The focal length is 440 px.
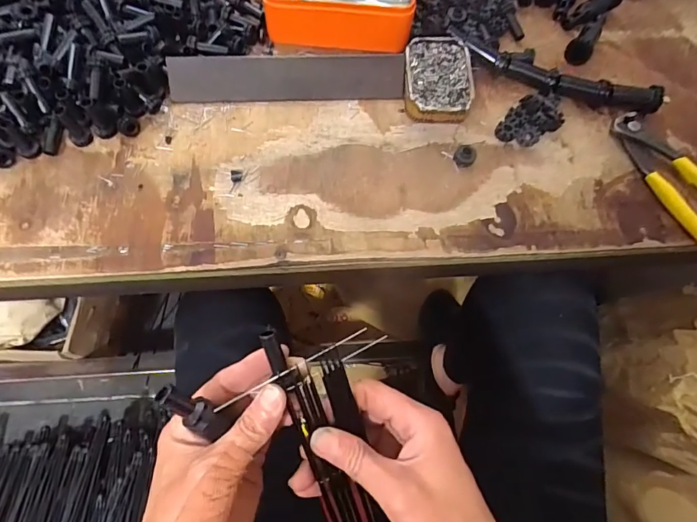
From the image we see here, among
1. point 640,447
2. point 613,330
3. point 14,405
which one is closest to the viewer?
point 640,447

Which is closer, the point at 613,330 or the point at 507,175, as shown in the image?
the point at 507,175

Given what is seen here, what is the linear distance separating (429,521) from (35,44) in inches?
18.92

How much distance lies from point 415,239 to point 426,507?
20.0 centimetres

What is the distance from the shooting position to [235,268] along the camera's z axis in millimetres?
354

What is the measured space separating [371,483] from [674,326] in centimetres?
38.8

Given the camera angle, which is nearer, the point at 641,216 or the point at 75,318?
the point at 641,216

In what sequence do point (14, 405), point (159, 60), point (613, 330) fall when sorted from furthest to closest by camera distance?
1. point (14, 405)
2. point (613, 330)
3. point (159, 60)

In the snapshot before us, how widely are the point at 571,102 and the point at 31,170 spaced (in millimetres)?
495

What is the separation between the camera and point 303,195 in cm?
37.9

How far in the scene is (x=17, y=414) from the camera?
0.957 metres

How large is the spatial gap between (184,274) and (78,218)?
10.3 cm

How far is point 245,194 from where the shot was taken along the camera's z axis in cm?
37.5

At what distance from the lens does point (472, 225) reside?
374 mm

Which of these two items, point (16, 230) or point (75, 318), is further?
point (75, 318)

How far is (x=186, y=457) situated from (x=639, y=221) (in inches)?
15.48

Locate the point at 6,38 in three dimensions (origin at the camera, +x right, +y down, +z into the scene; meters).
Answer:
(-0.297, -0.194, 0.371)

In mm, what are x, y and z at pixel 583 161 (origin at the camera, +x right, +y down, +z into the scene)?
(212, -90, 399)

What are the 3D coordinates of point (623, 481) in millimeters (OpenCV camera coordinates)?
(298, 240, 481)

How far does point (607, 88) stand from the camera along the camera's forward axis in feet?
1.326

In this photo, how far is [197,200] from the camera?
370 mm

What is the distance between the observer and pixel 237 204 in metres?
0.371

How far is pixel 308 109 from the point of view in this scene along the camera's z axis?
412 mm
